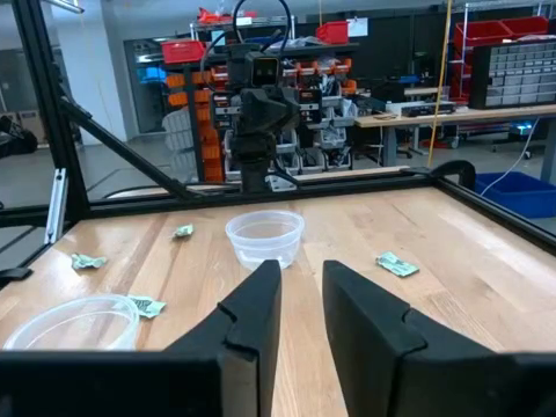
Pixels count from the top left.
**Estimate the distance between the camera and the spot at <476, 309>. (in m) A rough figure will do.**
Approx. 0.4 m

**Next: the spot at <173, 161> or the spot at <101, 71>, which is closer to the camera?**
The spot at <173, 161>

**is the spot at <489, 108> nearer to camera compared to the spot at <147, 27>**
Yes

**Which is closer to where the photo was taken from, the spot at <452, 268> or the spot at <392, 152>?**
The spot at <452, 268>

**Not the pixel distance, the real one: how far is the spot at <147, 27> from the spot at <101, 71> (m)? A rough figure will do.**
Approx. 0.9 m

